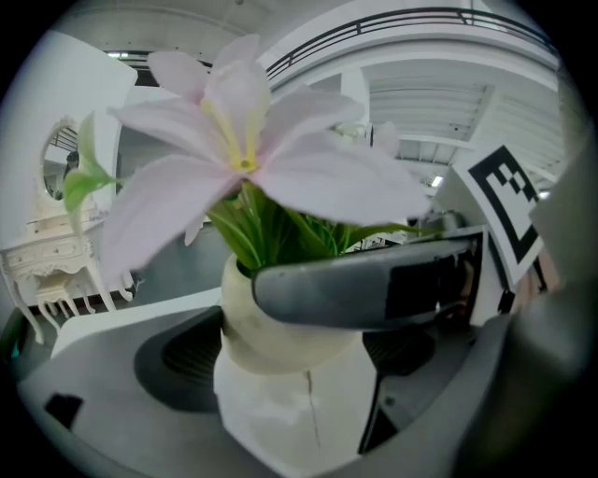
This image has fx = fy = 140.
Which is closer: the point at (x=368, y=133), the point at (x=207, y=232)? Answer: The point at (x=368, y=133).
Tell me the distance between the point at (x=368, y=133) and the point at (x=207, y=232). Answer: Approximately 10.9 feet.
